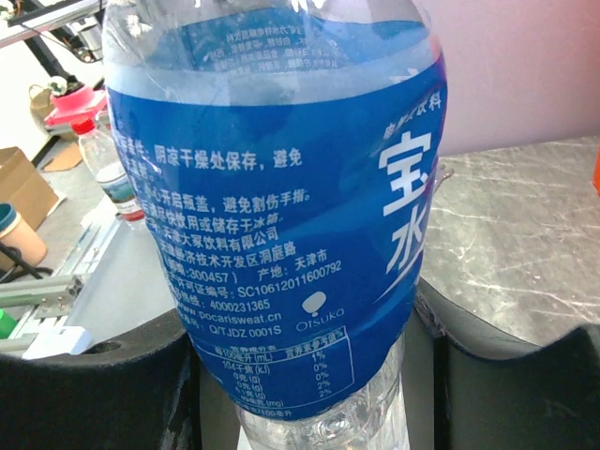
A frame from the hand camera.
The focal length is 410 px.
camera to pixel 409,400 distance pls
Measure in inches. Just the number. 4.4
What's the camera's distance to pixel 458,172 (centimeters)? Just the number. 71.3
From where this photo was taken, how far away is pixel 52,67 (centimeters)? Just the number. 122.0
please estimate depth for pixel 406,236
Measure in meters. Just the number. 0.074
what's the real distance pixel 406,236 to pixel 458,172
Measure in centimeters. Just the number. 70.1
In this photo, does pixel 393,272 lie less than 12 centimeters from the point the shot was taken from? Yes
